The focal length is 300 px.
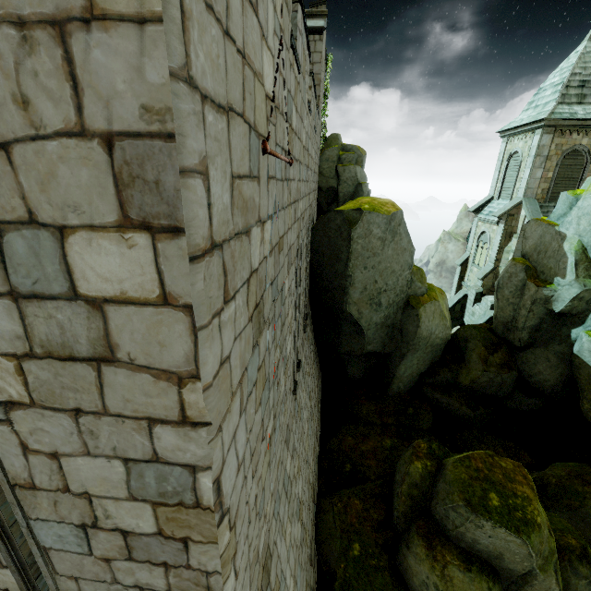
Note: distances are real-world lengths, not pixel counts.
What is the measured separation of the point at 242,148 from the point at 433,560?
906 cm

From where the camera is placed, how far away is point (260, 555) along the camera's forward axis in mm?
3850

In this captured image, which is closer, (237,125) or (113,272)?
(113,272)

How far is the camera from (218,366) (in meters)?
1.75

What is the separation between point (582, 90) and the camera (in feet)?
62.5

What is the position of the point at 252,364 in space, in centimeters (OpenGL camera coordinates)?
(-38, -61, -263)

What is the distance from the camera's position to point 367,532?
8125 mm

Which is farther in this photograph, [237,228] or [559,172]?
[559,172]

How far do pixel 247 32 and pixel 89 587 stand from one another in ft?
14.2

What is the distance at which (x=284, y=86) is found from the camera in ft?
10.9

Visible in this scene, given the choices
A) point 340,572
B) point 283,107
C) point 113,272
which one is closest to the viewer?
point 113,272

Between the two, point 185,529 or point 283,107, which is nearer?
point 185,529

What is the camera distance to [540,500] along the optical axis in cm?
910

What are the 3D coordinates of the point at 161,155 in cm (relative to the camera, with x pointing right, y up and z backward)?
(-53, 55, -117)

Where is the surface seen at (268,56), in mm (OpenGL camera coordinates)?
(-230, 2013, -2492)

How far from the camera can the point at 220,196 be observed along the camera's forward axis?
5.17 ft

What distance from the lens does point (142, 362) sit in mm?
1551

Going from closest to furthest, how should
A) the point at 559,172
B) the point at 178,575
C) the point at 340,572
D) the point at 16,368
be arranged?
the point at 16,368, the point at 178,575, the point at 340,572, the point at 559,172

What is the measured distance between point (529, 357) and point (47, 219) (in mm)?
15700

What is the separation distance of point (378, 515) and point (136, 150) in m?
10.6

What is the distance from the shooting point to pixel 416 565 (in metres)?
6.88

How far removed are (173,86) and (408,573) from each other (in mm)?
10033

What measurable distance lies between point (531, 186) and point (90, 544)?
90.2ft
